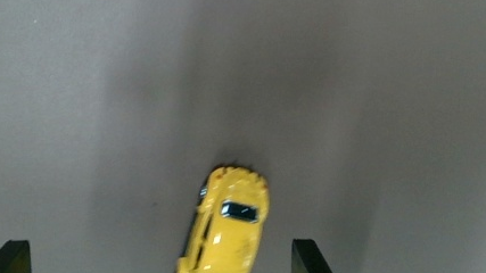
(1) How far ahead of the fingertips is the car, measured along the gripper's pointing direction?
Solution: Looks like 9.6 cm.
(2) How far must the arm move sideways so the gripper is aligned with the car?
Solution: 3.0 cm to the right to line up with the car.
